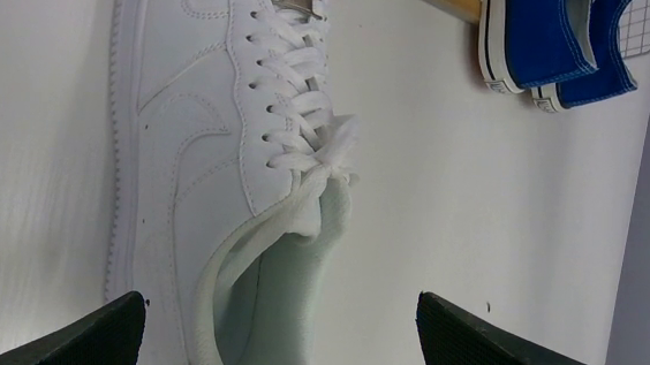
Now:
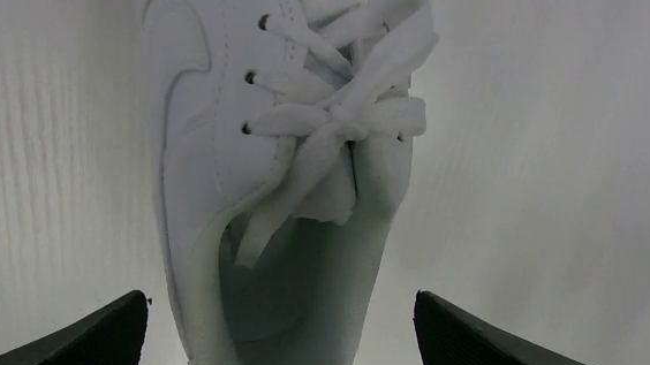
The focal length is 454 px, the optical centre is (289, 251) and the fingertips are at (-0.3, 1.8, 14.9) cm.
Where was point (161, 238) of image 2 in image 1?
[165, 261]
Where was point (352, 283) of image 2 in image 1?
[309, 295]
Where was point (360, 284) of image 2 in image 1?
[314, 295]
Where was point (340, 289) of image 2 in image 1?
[299, 301]
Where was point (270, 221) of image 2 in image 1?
[266, 237]
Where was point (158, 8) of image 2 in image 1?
[162, 103]
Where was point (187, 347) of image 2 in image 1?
[186, 354]
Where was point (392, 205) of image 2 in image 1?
[344, 227]
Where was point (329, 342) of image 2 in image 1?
[293, 347]
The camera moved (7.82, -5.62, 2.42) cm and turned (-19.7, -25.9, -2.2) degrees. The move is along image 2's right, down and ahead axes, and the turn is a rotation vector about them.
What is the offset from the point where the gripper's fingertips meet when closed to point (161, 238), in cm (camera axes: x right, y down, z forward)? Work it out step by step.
Match in image 1: (165, 261)
Lens distortion: small
Corrected for the turn = (165, 261) rotated by (19.7, 25.9, 2.2) degrees = (378, 97)
Disparity in x = 378 - 161 = 217 px
Pixels from centre = 378 - 289 = 89 px
Depth = (focal length * move right - pixels from centre * move ahead) / disparity = (454 * 7.82 - 89 * 2.42) / 217 = (3550.28 - 215.38) / 217 = 3334.9 / 217 = 15.4 cm
Right of the camera = (x - centre x) * depth / focal length = (161 - 289) * 15.4 / 454 = -4.3 cm
Down from the camera = (y - centre y) * depth / focal length = (238 - 251) * 15.4 / 454 = -0.4 cm
Offset = (right, down, depth) - fingertips = (-4.3, -0.4, 15.4) - (-0.3, 1.8, 14.9) = (-4.0, -2.2, 0.5) cm
Between the fingers? no
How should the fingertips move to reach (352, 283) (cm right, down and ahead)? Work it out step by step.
Match in image 1: (309, 295)
Lens distortion: small
Corrected for the turn = (309, 295) rotated by (19.7, 25.9, 2.2) degrees = (542, 134)
Disparity in x = 542 - 352 = 190 px
Pixels from centre = 542 - 289 = 253 px
Depth = (focal length * move right - pixels from centre * move ahead) / disparity = (454 * 7.82 - 253 * 2.42) / 190 = (3550.28 - 612.26) / 190 = 2938.02 / 190 = 15.5 cm
Right of the camera = (x - centre x) * depth / focal length = (352 - 289) * 15.5 / 454 = 2.2 cm
Down from the camera = (y - centre y) * depth / focal length = (283 - 251) * 15.5 / 454 = 1.1 cm
Offset = (right, down, depth) - fingertips = (2.2, 1.1, 15.5) - (-0.3, 1.8, 14.9) = (2.5, -0.7, 0.6) cm
Between the fingers? maybe
